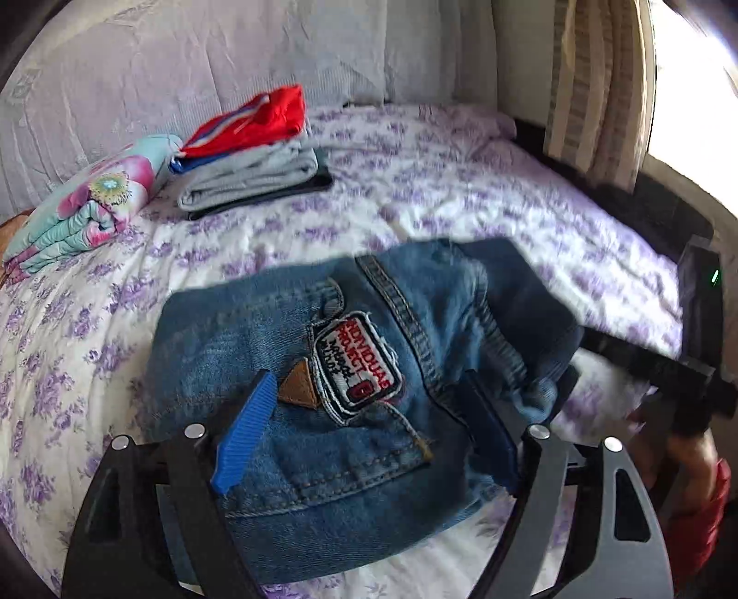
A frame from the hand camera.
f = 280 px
**The spot at x=359, y=344 is less than 18 centimeters from camera, true?
[1] No [2] Yes**
[2] Yes

**Q: distance between the spot at x=184, y=152 and the spot at x=483, y=520?
[1] 54 centimeters [2] 105 centimeters [3] 28 centimeters [4] 204 centimeters**
[1] 54 centimeters

**Please report the distance between the lens and the spot at x=133, y=280.
[1] 26 centimeters [2] 13 centimeters [3] 50 centimeters**
[1] 26 centimeters

**I'd like the distance from the camera to the spot at x=481, y=119.
[1] 66 centimeters [2] 143 centimeters**
[1] 66 centimeters

